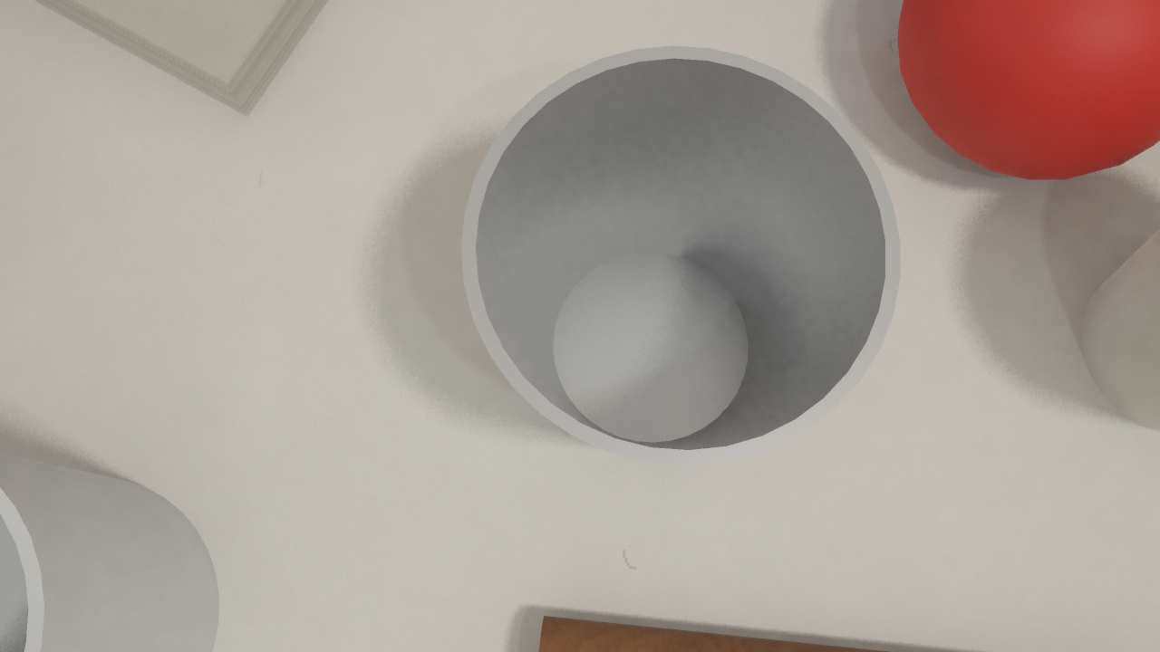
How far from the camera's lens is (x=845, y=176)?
0.227 m

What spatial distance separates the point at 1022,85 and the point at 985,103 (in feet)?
0.036

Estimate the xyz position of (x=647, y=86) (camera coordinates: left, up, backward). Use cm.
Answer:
(-1.5, 5.4, -23.4)

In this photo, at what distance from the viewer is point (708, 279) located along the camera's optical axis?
31.3 centimetres

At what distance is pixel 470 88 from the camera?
1.088ft

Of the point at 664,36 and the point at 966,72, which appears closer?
the point at 966,72

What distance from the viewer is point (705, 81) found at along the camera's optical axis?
0.233 meters

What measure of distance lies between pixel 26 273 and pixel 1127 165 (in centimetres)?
33.9

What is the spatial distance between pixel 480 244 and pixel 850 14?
0.592 ft

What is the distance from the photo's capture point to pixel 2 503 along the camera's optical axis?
20.3 centimetres

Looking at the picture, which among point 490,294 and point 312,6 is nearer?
point 490,294

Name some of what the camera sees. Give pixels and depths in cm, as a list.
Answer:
- cup (681, 255): 31.3 cm

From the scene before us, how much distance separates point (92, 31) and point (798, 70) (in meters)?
0.226

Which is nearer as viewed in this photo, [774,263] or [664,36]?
[774,263]

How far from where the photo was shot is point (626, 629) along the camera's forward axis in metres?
0.275

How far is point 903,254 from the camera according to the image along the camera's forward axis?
0.319 metres

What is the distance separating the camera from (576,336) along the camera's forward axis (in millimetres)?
308

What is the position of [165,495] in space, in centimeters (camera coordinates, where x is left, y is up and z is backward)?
(11.9, -4.9, -30.2)
